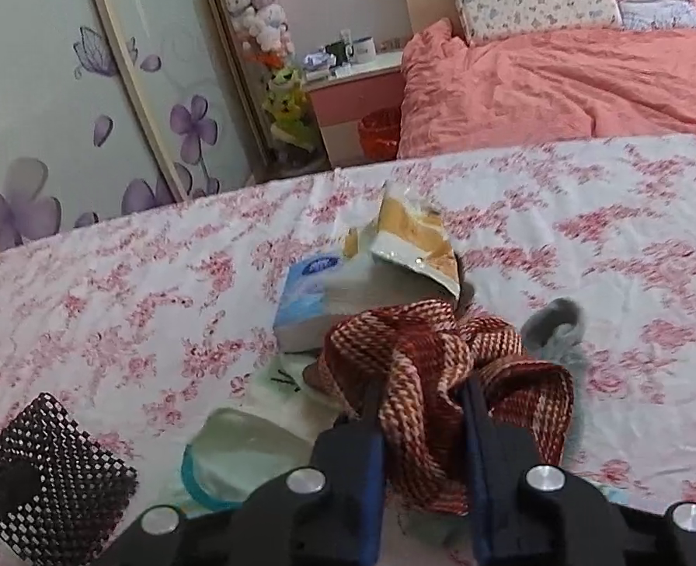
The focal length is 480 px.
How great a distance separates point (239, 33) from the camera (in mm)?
1928

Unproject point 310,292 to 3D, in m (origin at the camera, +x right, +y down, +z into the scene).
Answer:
(-0.020, 0.005, 0.254)

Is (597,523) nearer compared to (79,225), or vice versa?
(597,523)

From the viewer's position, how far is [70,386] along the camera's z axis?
11.63 inches

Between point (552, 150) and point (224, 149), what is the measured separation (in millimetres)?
1916

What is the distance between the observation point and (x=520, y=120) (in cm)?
102.6

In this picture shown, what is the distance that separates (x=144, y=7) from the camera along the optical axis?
1.46m

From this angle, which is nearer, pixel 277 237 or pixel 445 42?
pixel 277 237

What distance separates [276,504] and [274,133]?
2285 mm

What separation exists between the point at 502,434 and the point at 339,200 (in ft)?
1.01

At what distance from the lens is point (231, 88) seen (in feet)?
7.07

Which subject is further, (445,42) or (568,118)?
(445,42)

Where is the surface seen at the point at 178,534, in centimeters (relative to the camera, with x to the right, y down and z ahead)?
(-2.8, 3.9, 6.5)

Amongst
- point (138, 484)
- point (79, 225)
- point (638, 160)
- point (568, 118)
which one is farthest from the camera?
point (79, 225)

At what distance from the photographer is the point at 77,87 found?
120.7 centimetres

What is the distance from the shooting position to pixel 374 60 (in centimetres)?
192.1

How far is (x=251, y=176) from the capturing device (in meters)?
2.31

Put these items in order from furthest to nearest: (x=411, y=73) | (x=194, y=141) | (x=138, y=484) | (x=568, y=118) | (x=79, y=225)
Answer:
(x=194, y=141) > (x=411, y=73) > (x=79, y=225) > (x=568, y=118) > (x=138, y=484)

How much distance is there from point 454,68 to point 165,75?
1.08 m

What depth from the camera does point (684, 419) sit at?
15.8cm

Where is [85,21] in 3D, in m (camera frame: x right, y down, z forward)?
(-0.887, -0.819, 1.209)

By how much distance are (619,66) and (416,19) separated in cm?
96.3

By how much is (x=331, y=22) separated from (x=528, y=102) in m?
1.30
